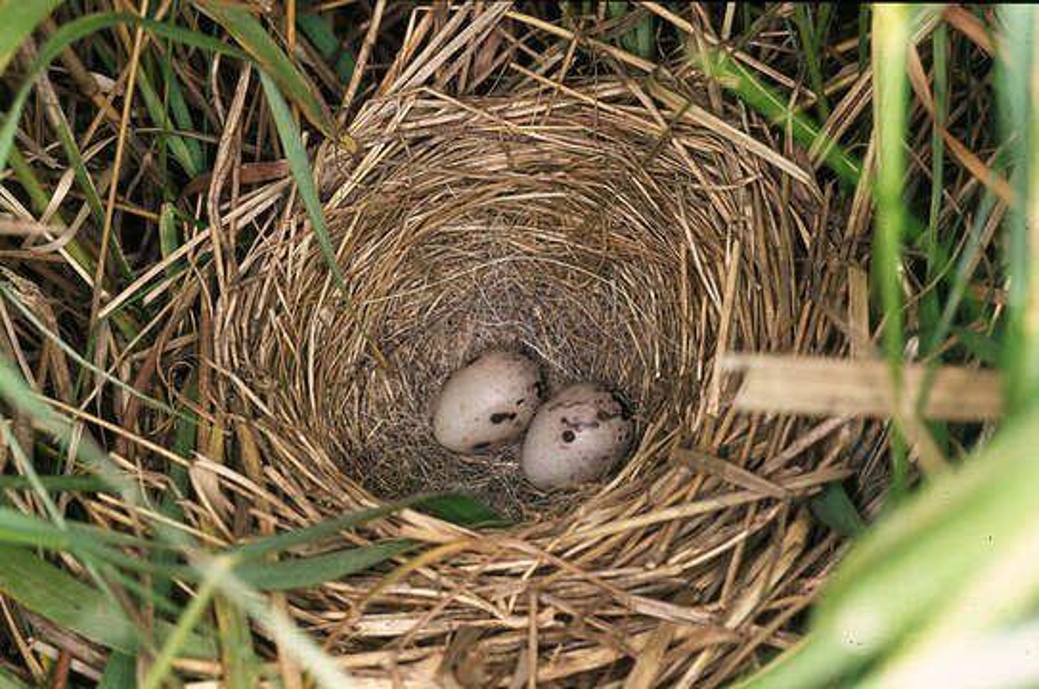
measured depth of the green grass blade at (310, 200) (metres): 0.199
measured depth of the egg at (576, 437) (metres): 0.240
measured depth of pixel (770, 196) (metres): 0.211
measured depth of pixel (18, 575) (metres): 0.183
measured depth of pixel (307, 115) (metres): 0.213
measured depth of pixel (990, 265) (metres): 0.184
